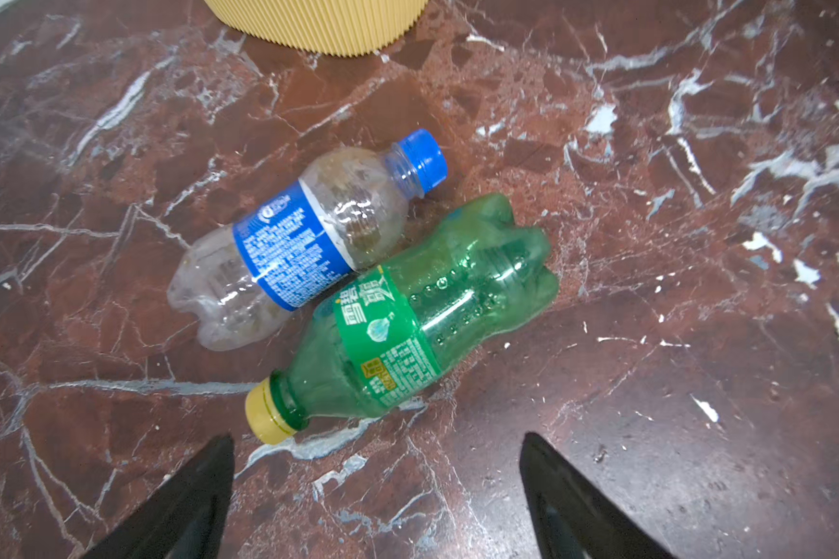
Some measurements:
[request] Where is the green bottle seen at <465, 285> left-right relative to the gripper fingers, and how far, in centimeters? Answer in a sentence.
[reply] In the left-right direction, the green bottle seen at <465, 285> is displaced from the claw by 3.9 cm to the right.
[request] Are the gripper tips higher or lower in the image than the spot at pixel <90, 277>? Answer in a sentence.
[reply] In the image, the gripper tips appear lower than the spot at pixel <90, 277>.
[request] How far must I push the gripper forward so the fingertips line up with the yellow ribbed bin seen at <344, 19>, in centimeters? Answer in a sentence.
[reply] The along-axis distance from the fingertips to the yellow ribbed bin seen at <344, 19> works out to 19.8 cm.
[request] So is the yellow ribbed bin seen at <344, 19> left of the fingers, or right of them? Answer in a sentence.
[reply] To center on the yellow ribbed bin seen at <344, 19>, the arm must translate left.
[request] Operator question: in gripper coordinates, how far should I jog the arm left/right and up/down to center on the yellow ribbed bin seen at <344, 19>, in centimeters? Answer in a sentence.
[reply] Aligning the claw with the yellow ribbed bin seen at <344, 19> in the end effector's frame takes 1.8 cm to the left and 13.0 cm up.
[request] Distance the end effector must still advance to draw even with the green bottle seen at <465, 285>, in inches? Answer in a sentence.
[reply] The forward distance from the fingertips along the tool axis to the green bottle seen at <465, 285> is 2.2 in.
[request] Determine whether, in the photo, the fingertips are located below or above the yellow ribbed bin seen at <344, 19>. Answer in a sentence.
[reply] In the photo, the fingertips are below the yellow ribbed bin seen at <344, 19>.
